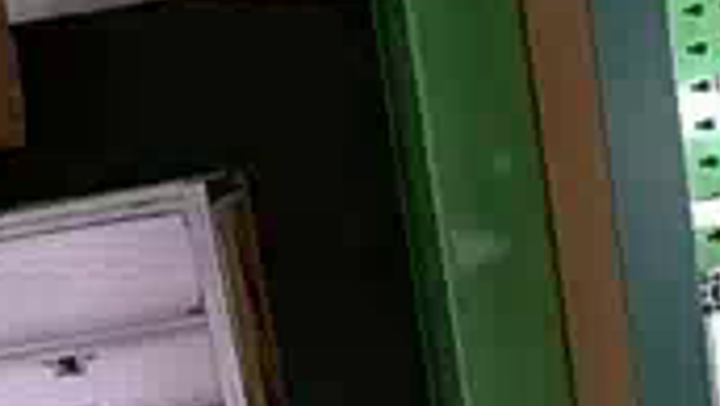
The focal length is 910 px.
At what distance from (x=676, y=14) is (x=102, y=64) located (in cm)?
77.2

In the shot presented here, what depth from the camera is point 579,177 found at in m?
0.44

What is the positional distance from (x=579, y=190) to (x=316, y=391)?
0.89 meters

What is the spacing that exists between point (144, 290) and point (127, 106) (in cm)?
47.2

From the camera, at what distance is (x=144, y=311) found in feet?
2.86

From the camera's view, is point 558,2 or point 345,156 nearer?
point 558,2

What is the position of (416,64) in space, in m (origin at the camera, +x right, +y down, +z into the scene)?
(0.030, -0.070, 0.483)

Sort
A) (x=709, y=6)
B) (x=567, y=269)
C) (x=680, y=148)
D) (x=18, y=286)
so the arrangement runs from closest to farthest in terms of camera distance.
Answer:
(x=680, y=148) → (x=567, y=269) → (x=18, y=286) → (x=709, y=6)

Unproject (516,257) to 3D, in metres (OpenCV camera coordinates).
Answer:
(0.084, 0.030, 0.483)

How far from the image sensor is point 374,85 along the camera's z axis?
1.26m

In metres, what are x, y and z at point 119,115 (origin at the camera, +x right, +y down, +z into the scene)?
(-0.332, -0.119, 1.273)

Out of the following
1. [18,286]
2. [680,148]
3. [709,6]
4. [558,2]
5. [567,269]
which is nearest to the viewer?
[680,148]

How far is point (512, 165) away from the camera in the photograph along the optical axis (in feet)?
1.58

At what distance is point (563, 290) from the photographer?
1.561 feet

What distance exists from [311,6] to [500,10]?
2.675 feet

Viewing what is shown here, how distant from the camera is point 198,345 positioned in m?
0.87

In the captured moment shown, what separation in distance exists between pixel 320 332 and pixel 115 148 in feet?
1.26

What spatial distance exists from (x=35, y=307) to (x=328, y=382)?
1.660ft

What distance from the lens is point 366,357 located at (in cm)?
126.7

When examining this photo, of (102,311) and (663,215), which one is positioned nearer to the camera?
(663,215)

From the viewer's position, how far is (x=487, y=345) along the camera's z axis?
1.585ft

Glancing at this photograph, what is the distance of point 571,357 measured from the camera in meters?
0.48

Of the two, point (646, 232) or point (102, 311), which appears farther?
point (102, 311)
